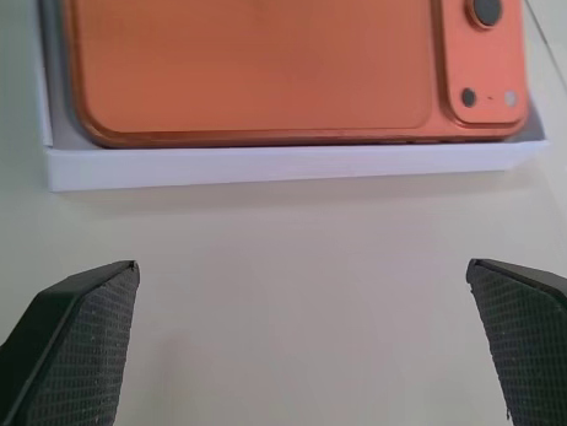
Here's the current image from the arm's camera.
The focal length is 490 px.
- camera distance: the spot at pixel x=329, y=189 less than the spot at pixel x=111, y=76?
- no
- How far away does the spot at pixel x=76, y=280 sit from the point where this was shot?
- The depth of the spot at pixel x=76, y=280 is 82 mm.
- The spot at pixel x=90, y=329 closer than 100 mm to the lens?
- yes
